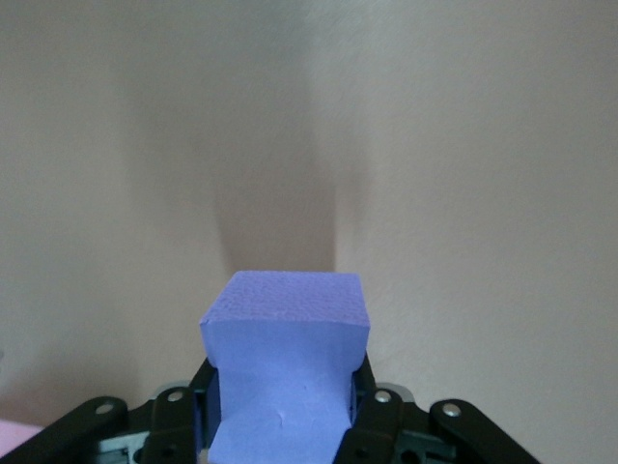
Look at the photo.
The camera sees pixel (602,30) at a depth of 208 mm.
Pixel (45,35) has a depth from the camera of 220 mm.
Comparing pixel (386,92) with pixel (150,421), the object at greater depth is pixel (386,92).
